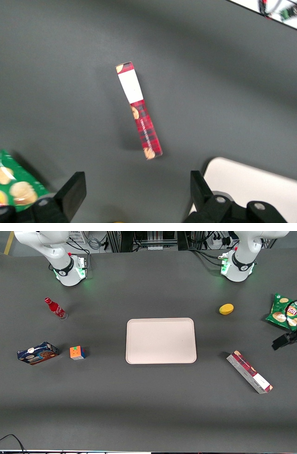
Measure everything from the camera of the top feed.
### To pick up the red cookie box at [138, 110], how wide is it across?
The real-world width of the red cookie box at [138, 110] is close to 3.5 centimetres.

### At what distance from the camera does the tray at [251, 181] appear?
Along the camera's viewing axis, the tray at [251, 181] is 55.7 centimetres out.

### How long is the red cookie box at [138, 110], measured along its longest visible side?
Taking its longest dimension, the red cookie box at [138, 110] measures about 23.8 centimetres.

